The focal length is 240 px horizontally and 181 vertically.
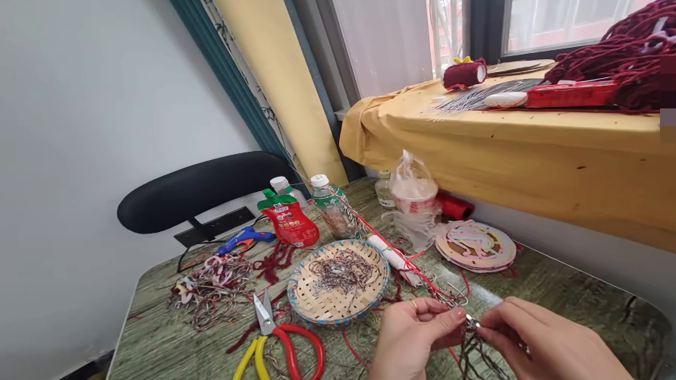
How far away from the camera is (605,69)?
0.28 m

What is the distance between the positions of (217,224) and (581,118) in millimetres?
1100

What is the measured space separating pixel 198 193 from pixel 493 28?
3.991 feet

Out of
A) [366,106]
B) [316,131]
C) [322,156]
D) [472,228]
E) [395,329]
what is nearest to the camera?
[395,329]

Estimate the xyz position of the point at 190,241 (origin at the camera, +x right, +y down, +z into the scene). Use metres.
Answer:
(-0.550, 0.248, 0.987)

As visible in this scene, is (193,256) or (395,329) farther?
(193,256)

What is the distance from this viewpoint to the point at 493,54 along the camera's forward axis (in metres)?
0.74

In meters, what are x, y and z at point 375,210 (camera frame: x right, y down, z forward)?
(0.102, 0.072, 0.647)

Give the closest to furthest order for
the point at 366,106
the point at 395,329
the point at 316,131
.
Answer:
the point at 395,329
the point at 366,106
the point at 316,131

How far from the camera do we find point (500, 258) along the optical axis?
0.41 meters

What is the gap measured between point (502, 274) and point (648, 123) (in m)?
0.34

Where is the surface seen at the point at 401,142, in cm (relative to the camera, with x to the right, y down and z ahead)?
(13.4, -13.3, 47.6)

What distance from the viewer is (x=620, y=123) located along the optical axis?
0.22 metres

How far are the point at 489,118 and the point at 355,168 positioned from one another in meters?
0.50

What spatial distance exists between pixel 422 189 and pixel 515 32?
0.92 metres

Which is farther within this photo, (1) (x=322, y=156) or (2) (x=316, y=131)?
(1) (x=322, y=156)

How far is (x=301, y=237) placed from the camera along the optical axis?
1.845 feet

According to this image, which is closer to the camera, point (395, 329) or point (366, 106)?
point (395, 329)

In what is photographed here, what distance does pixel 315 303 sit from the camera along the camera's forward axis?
1.465 feet

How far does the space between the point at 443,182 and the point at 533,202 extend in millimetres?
156

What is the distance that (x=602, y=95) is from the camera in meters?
0.25

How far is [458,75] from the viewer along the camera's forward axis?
0.52 m

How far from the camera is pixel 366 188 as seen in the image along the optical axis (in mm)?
749
